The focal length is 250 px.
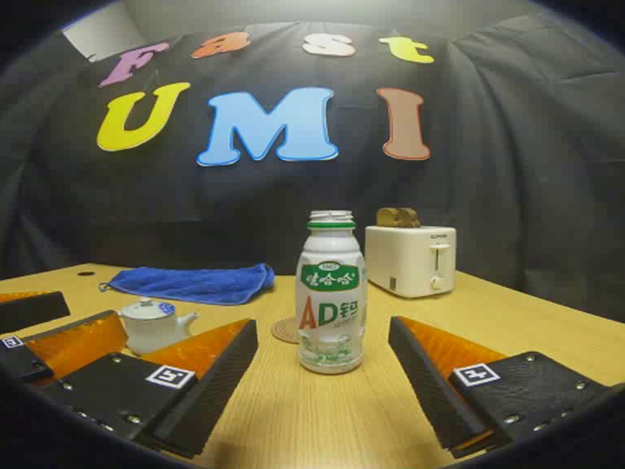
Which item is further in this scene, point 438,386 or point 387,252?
point 387,252

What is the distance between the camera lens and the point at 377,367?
0.698 feet

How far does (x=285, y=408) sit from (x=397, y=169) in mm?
643

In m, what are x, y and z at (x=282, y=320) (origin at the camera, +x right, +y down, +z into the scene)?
(-0.043, 0.143, 0.343)

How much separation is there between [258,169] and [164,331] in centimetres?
50.1

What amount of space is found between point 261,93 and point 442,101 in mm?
575

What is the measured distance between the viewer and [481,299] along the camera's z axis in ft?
1.238

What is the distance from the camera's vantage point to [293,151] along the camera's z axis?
597mm

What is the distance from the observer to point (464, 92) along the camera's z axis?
0.585 meters

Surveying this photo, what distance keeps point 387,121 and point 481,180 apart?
359 mm

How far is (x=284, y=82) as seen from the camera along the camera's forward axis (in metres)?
0.570

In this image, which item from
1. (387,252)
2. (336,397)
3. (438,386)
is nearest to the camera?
(438,386)

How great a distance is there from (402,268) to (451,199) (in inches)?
14.20

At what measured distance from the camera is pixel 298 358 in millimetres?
237

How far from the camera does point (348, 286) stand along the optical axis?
8.05 inches

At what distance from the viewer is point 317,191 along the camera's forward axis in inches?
24.16

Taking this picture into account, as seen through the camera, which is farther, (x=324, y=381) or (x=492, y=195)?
(x=492, y=195)

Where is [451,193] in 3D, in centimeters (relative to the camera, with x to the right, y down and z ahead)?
(40.9, -13.9, 63.4)

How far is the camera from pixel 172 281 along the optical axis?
0.422 metres

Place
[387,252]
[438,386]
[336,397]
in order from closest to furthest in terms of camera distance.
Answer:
1. [438,386]
2. [336,397]
3. [387,252]

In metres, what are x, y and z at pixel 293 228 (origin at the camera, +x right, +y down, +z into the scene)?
(-0.048, -0.016, 0.619)

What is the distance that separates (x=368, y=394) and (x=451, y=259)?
0.367 meters

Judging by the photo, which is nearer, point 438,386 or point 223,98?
point 438,386
